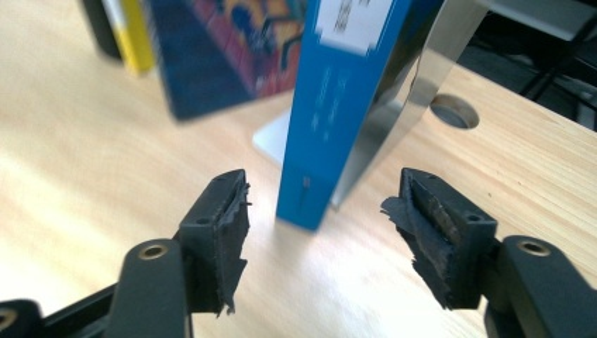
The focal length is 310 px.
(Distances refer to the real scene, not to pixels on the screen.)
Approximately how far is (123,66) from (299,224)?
200 millimetres

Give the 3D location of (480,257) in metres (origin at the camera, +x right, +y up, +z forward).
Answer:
(0.042, -0.020, 0.069)

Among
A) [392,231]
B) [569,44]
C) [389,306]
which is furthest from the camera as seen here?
[569,44]

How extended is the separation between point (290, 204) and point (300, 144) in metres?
0.050

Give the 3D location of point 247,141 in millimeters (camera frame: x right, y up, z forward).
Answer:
(-37, 21, 226)

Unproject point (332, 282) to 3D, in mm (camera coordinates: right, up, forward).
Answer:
(20, -64, 174)

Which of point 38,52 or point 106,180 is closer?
point 106,180

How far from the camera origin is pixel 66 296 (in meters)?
0.149

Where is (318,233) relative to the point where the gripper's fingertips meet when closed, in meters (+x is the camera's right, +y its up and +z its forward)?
(0.004, -0.031, 0.078)

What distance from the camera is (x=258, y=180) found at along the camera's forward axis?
206mm

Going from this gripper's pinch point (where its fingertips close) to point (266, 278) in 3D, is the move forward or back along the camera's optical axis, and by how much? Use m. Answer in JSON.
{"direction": "forward", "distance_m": 0.057}

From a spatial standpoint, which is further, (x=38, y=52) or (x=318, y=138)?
(x=38, y=52)

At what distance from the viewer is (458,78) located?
32.7 cm

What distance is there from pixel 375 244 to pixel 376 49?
0.430ft

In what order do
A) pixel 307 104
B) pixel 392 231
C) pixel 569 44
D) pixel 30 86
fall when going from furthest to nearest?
pixel 569 44, pixel 30 86, pixel 392 231, pixel 307 104

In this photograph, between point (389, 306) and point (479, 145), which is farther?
point (479, 145)

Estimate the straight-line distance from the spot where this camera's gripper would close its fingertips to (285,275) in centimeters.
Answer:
8.0

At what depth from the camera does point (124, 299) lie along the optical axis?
1.99 inches

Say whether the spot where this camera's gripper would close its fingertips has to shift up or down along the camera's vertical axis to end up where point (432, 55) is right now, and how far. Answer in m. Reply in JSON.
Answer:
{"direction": "up", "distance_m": 0.060}

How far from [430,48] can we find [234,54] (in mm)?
142

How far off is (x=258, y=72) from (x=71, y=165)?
143 mm

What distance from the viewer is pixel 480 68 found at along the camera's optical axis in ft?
5.307

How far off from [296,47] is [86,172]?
177mm

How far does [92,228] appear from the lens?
170 mm

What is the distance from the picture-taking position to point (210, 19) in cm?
19.5

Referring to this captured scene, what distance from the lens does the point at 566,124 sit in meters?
0.305

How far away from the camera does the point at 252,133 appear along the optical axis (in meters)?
0.232
